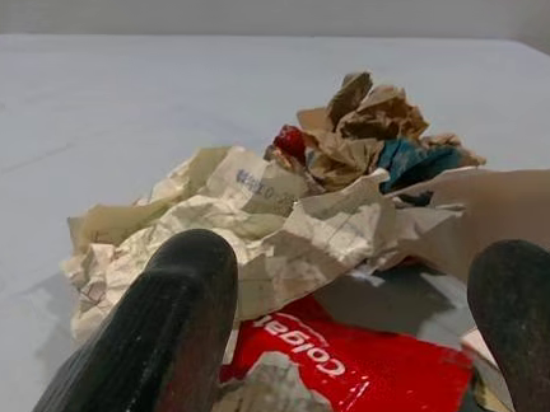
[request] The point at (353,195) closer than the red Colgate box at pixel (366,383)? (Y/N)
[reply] N
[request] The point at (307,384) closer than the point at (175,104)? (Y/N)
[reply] Y
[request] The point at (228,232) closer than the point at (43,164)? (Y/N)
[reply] Y
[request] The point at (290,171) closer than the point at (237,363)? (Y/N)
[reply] N
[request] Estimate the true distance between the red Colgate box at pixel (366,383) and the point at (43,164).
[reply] 11.2in
